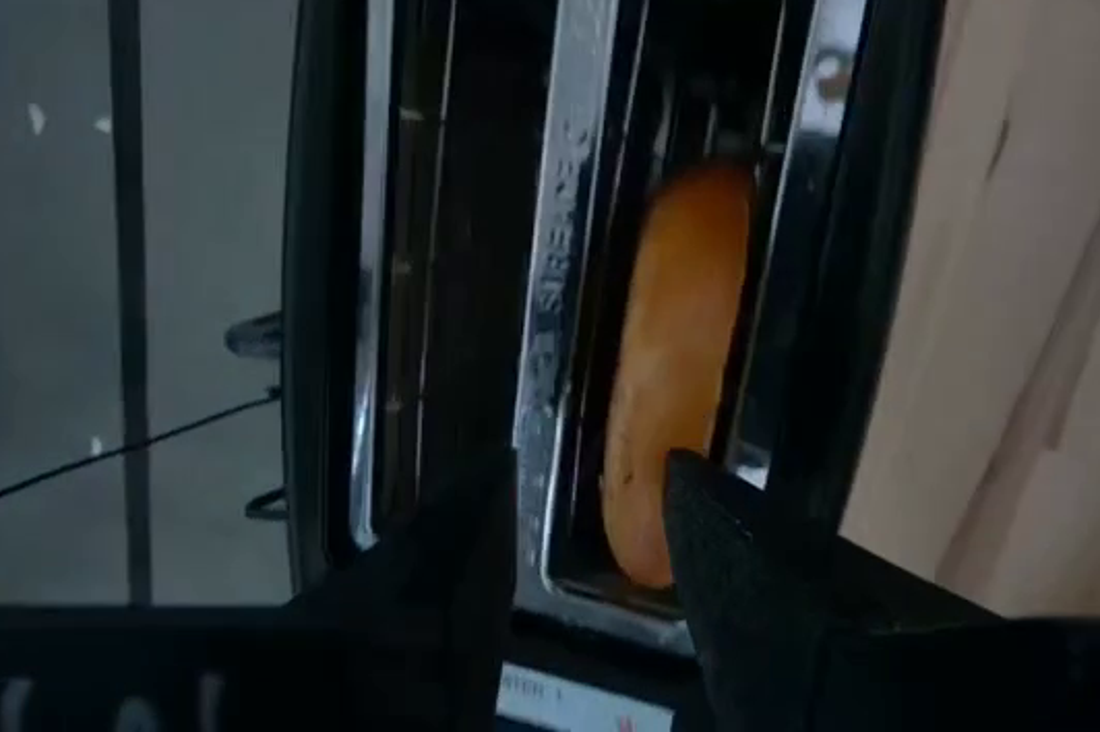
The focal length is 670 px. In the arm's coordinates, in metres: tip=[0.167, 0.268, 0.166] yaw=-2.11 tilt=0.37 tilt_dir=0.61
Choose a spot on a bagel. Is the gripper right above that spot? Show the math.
Bagel: pixel (673, 371)
Where the gripper would land: (605, 480)
Error right in the picture: about 0.010 m
Error up in the picture: about 0.019 m
Picture right, in the arm's axes = (cos(yaw), sin(yaw)) = (cos(-2.11), sin(-2.11)) = (-0.513, -0.858)
Picture up, in the arm's axes = (-sin(yaw), cos(yaw)) = (0.858, -0.513)
Move = error right * picture right + error up * picture up = 0.010 * (-0.513, -0.858) + 0.019 * (0.858, -0.513) = (0.011, -0.018) m
Target = tip + move = (0.167, 0.268) + (0.011, -0.018) = (0.178, 0.250) m
Distance to move = sqrt(0.011^2 + (-0.018)^2) = 0.021 m
Lined up (within 0.02 m)? 0.021 >= 0.02, so no
